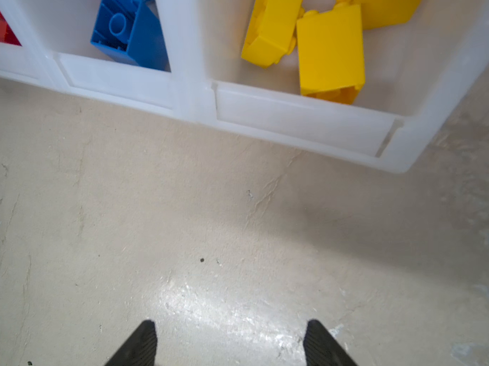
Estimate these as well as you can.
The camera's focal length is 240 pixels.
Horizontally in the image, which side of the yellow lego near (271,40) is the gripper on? left
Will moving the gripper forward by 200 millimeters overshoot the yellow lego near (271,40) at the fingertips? yes
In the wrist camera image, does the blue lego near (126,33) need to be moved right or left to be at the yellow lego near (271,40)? right
